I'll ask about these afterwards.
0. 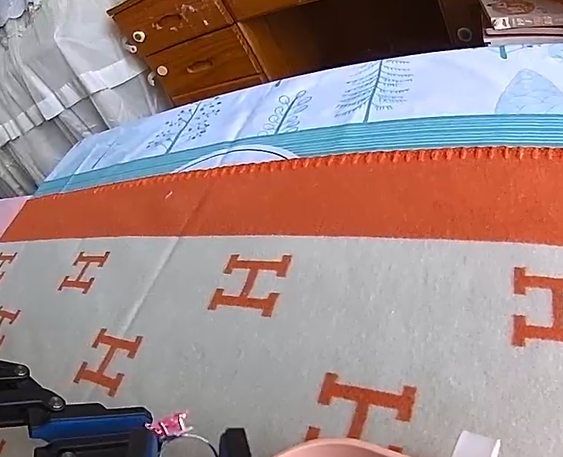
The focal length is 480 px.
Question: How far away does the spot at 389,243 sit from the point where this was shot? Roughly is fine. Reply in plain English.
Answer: The distance between the lens and the spot at 389,243 is 26 centimeters.

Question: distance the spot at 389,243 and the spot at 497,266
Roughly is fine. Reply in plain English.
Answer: distance from the spot at 389,243 to the spot at 497,266 is roughly 6 centimeters

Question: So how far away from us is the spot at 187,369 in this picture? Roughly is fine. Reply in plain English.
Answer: The camera sees the spot at 187,369 at a depth of 25 centimeters.

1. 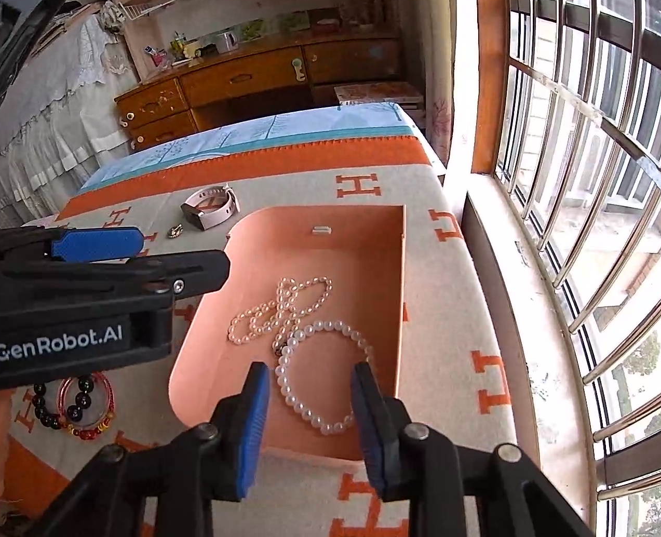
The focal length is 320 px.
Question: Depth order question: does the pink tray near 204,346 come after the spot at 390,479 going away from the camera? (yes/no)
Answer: yes

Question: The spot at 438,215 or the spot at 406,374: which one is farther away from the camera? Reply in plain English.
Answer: Of the spot at 438,215 and the spot at 406,374, the more remote from the camera is the spot at 438,215.

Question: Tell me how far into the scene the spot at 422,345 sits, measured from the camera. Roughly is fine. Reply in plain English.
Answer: The scene depth at the spot at 422,345 is 20 centimeters.

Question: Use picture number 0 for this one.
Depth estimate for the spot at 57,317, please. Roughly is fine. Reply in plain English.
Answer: The photo places the spot at 57,317 at a depth of 34 centimeters.

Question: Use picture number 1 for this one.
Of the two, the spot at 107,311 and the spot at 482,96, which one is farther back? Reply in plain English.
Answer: Between the spot at 107,311 and the spot at 482,96, the object deeper in the scene is the spot at 482,96.

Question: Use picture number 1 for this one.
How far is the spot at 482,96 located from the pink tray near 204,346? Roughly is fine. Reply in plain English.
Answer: From the spot at 482,96 to the pink tray near 204,346 it is 92 centimeters.

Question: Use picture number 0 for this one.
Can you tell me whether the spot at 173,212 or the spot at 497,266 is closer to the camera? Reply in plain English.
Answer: For the spot at 173,212 versus the spot at 497,266, closer to the camera is the spot at 497,266.

